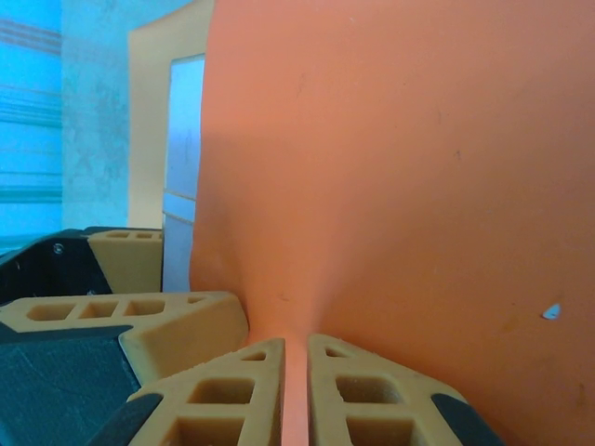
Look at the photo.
How distant is pixel (484, 201) from the gift box at (183, 130) in centimeters? Tell me briefly.
=> Straight line: 10.6 cm.
How far away does the gift box at (183, 130) sit from the point where this was shot in centimeters? Tell me briefly.
=> Estimated at 13.4 cm.
Could you work out the distance between pixel (211, 302) and pixel (498, 328) in centimeters? Tell me briefly.
=> roughly 7.4 cm
How far away from the viewer does pixel (379, 60) sit in centimeters? Tell me briefly.
=> About 7.6 cm.
What depth does the camera see pixel (138, 173) at in centimeters? Tell me briefly.
=> About 34.0 cm.
Would you say pixel (294, 107) is behind pixel (498, 328), depth-wise, from the camera's view? (Y/N)
=> Y
What distance is pixel (211, 302) from the camera at in centimeters? Tell me briefly.
=> Approximately 10.7 cm.
What's the spatial distance between pixel (138, 173) and pixel (429, 112) in centimeters? Tell me briefly.
=> Close to 32.1 cm.
